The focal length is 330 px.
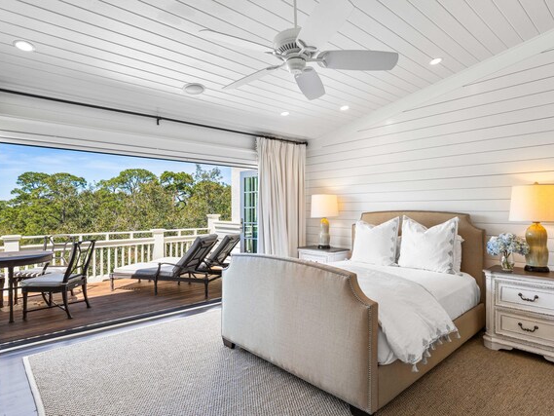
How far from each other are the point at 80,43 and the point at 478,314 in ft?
13.5

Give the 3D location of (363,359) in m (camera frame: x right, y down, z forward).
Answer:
(0.49, 0.86, 1.90)

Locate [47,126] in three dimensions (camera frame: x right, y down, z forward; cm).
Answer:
(-224, -80, 323)

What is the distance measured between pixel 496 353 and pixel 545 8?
2888 millimetres

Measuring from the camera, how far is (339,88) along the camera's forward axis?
3732 millimetres

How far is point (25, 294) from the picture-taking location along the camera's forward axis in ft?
12.5

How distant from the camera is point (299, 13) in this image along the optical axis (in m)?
2.38

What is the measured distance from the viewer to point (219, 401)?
2147mm

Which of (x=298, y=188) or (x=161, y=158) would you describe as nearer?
(x=161, y=158)

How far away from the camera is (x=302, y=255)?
16.4 feet

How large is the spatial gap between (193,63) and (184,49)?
22 cm

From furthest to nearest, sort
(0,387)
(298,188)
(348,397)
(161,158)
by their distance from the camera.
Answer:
(298,188) → (161,158) → (0,387) → (348,397)

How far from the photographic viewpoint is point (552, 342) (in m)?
2.68

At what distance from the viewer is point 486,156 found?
11.6ft

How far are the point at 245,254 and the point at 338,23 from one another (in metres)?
1.85

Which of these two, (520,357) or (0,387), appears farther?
(520,357)

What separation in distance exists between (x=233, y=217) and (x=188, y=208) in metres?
1.93

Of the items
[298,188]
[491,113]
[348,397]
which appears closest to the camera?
[348,397]

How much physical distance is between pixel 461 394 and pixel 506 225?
1.91 meters

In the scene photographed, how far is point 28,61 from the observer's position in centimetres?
260

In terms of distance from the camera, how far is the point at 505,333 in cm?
291

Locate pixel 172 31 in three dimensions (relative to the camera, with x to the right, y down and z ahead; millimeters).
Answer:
(-764, -1292, 2437)

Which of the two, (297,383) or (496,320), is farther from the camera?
(496,320)
